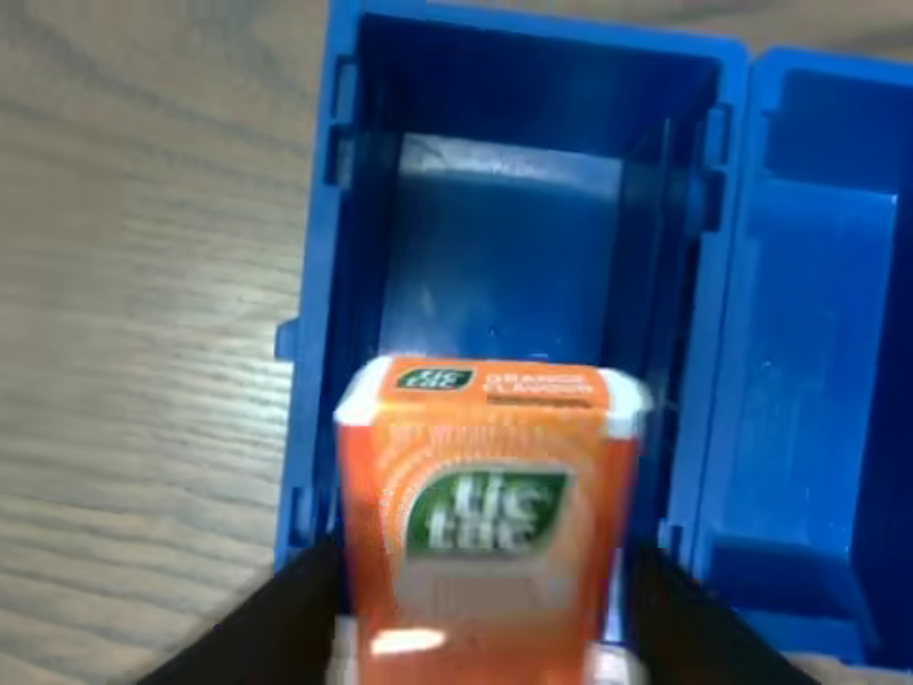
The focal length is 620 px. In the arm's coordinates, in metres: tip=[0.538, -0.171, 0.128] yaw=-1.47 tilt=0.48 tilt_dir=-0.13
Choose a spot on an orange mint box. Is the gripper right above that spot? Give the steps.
Orange mint box: at (491, 503)
Going straight down, the gripper lands at: (475, 572)
Error right in the image ≈ 0.001 m
Error up in the image ≈ 0.016 m
Image right, in the arm's axes = (cos(yaw), sin(yaw)) = (cos(-1.47), sin(-1.47)) = (0.101, -0.995)
Image up, in the arm's axes = (-sin(yaw), cos(yaw)) = (0.995, 0.101)
Move = error right * image right + error up * image up = 0.001 * (0.101, -0.995) + 0.016 * (0.995, 0.101) = (0.016, 0.001) m
Target = tip + move = (0.538, -0.171) + (0.016, 0.001) = (0.554, -0.170) m
Distance to move = sqrt(0.016^2 + 0.001^2) = 0.016 m
Lined up (within 0.02 m)? 0.016 < 0.02, so yes
